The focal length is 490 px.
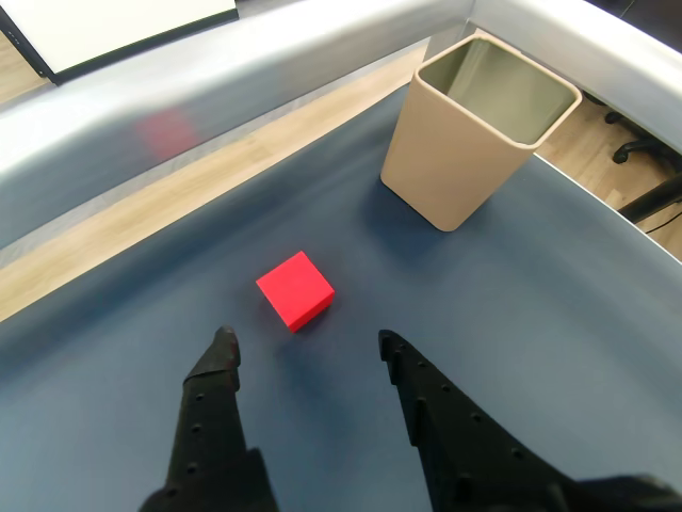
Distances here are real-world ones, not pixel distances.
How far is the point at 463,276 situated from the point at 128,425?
7.21 inches

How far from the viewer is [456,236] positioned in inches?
10.51

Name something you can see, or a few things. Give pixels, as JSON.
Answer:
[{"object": "box", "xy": [459, 161]}, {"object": "cube", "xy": [294, 288]}]

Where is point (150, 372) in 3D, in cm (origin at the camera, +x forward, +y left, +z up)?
(20.7, 8.4, -6.1)

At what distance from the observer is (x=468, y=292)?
9.66 inches

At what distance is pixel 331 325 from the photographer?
0.230 metres

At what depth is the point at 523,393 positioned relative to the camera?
8.34 inches

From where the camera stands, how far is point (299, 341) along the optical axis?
8.83 inches

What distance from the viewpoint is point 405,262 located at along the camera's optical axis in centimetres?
25.4

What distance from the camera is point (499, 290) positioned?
247 millimetres

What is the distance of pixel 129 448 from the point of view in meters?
0.184

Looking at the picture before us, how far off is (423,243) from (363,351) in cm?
7.3

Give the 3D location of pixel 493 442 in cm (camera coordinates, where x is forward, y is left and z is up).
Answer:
(8.4, -3.2, -3.9)
